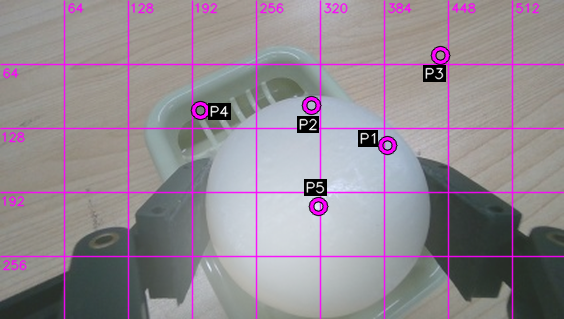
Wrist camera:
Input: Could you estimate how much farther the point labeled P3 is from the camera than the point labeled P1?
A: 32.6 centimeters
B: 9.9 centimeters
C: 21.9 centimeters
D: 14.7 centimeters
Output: B
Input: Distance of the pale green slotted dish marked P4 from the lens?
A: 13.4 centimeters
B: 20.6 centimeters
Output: A
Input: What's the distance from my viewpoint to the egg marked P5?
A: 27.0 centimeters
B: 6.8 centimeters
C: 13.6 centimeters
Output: B
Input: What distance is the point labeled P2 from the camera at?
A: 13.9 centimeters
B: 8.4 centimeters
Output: B
